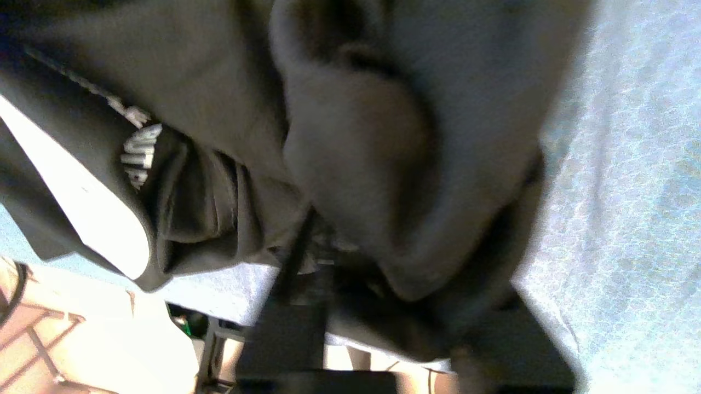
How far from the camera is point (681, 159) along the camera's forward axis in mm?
146

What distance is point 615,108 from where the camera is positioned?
141mm

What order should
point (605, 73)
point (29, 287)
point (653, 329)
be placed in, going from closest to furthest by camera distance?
point (605, 73)
point (653, 329)
point (29, 287)

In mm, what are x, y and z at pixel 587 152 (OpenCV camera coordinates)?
(102, -20, 152)

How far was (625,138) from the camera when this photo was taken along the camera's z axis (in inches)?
5.75

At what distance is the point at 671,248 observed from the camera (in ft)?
0.543

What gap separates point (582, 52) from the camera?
0.133 metres

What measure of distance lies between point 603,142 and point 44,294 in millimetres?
1709

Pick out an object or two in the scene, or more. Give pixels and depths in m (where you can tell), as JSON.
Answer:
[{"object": "garment", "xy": [356, 136]}, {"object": "bed", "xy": [630, 164], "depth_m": 0.151}]

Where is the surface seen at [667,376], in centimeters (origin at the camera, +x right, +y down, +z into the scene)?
(18.3, 10.3, 20.3)

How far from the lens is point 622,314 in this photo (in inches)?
7.44

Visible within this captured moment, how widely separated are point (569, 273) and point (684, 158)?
0.072 m

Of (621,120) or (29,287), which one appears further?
(29,287)

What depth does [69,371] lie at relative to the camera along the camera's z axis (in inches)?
56.58

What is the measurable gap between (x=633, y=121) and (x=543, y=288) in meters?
0.094

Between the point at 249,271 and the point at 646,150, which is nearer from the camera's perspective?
the point at 646,150

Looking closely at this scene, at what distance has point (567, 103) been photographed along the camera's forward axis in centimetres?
14.3
